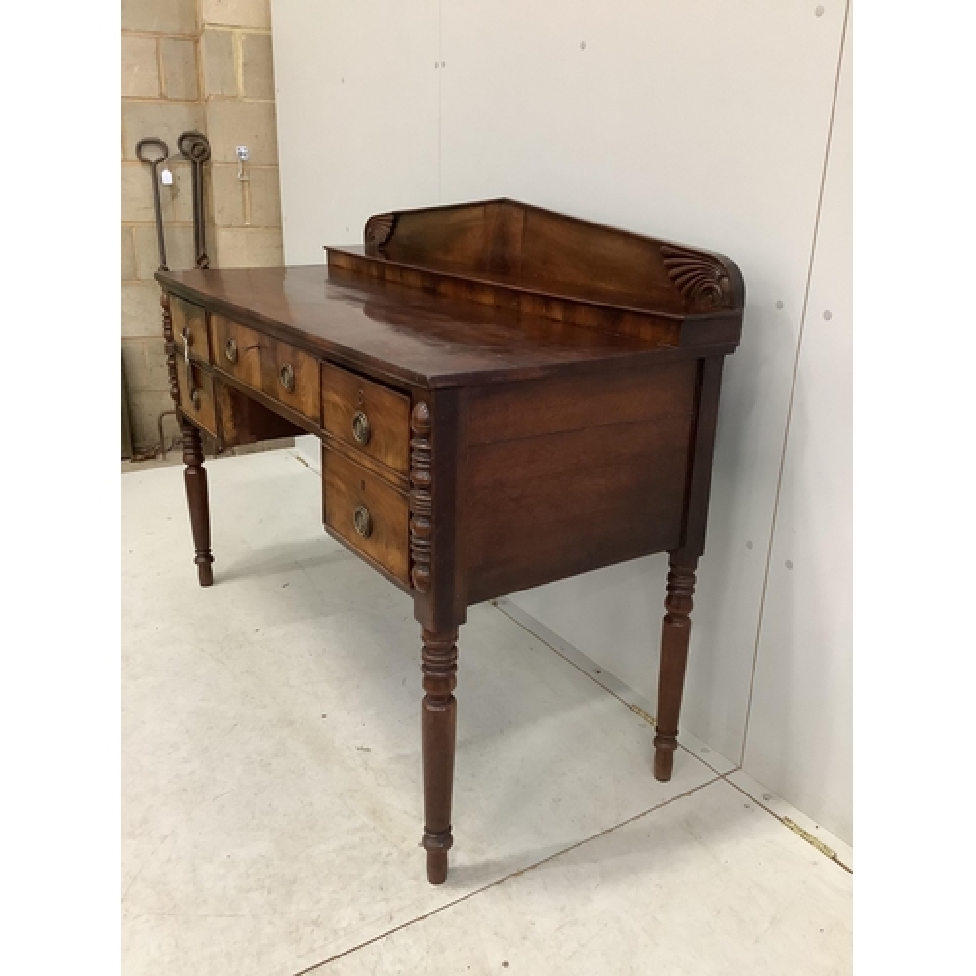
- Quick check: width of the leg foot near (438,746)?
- The breadth of the leg foot near (438,746) is about 0.05 m.
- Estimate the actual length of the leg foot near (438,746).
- The maximum extent of the leg foot near (438,746) is roughly 0.41 m.
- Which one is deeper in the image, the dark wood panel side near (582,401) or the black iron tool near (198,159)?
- Between the black iron tool near (198,159) and the dark wood panel side near (582,401), the greater distance from the camera belongs to the black iron tool.
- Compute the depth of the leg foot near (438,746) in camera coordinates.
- The leg foot near (438,746) sits 2.20 m from the camera.
